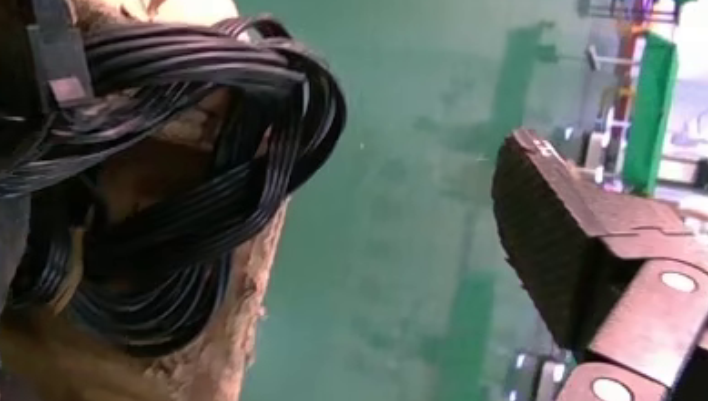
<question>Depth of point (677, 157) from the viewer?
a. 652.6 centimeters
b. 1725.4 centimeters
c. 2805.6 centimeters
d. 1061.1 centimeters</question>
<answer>a</answer>
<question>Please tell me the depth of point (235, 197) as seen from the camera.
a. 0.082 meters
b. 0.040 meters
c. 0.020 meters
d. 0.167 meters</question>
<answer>d</answer>
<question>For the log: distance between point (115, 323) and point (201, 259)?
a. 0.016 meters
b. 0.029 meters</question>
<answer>b</answer>
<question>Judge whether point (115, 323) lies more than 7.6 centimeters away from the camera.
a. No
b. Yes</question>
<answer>b</answer>
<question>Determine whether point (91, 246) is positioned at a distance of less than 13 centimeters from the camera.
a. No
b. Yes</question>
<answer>a</answer>
